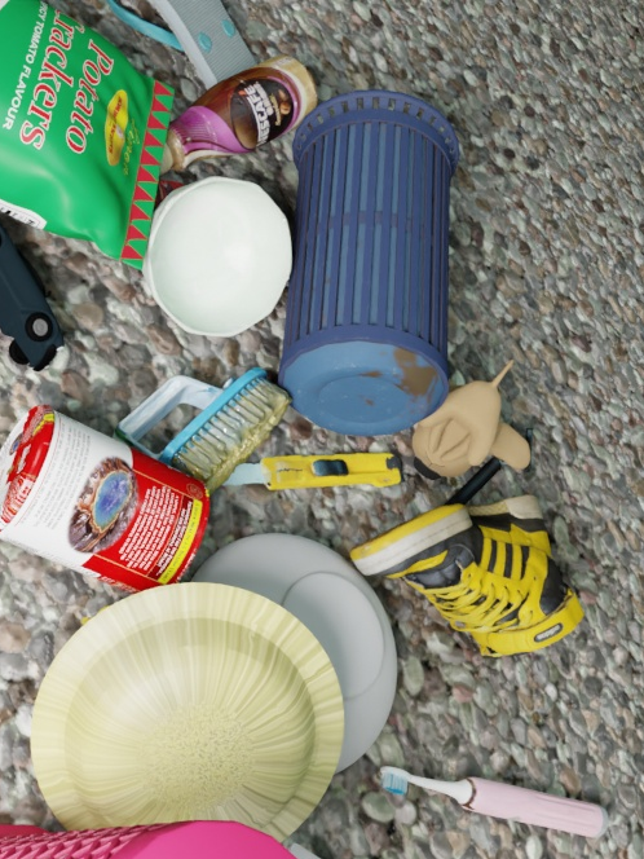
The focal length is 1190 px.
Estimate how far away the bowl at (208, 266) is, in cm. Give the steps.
Edge pixels: (217, 176), (217, 337)
Real span across the line of sight ≈ 12.0 cm
Span in pixels = 337 - 176 = 161 px
Depth = focal length * real span / span in pixels = 1190 * 12.0 / 161 = 88.7 cm
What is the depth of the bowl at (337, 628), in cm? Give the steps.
Edge pixels: (221, 547), (371, 746)
Real span across the line of sight ≈ 17.1 cm
Span in pixels = sqrt((371 - 221)^2 + (746 - 547)^2) = 249 px
Depth = focal length * real span / span in pixels = 1190 * 17.1 / 249 = 81.7 cm
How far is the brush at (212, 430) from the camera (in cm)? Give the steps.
Edge pixels: (260, 368), (168, 464)
Real span across the line of sight ≈ 9.5 cm
Span in pixels = sqrt((260 - 168)^2 + (464 - 368)^2) = 133 px
Depth = focal length * real span / span in pixels = 1190 * 9.5 / 133 = 85.0 cm
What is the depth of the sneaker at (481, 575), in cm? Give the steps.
Edge pixels: (362, 574), (537, 500)
Real span across the line of sight ≈ 14.6 cm
Span in pixels = sqrt((537 - 362)^2 + (574 - 500)^2) = 190 px
Depth = focal length * real span / span in pixels = 1190 * 14.6 / 190 = 91.4 cm
